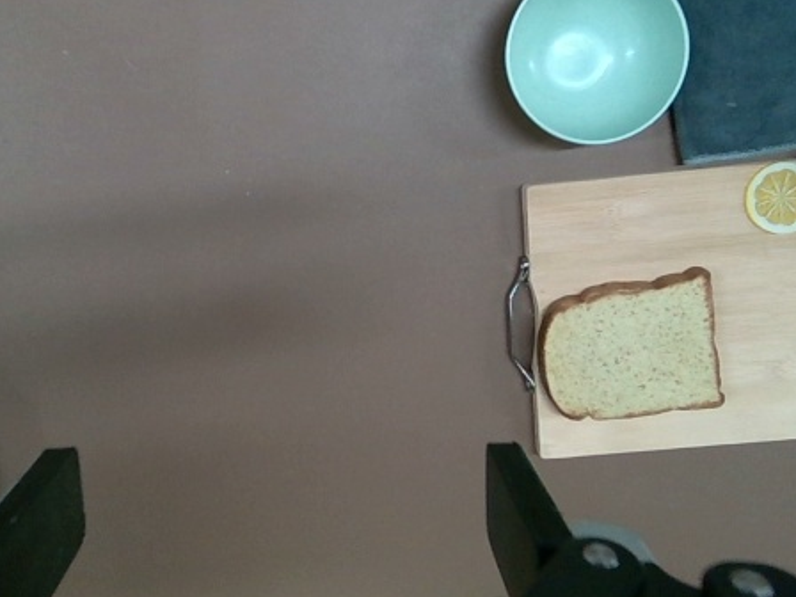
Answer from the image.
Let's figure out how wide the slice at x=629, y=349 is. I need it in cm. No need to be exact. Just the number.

14

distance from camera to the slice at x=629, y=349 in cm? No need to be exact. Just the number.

56

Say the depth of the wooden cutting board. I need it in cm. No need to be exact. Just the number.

56

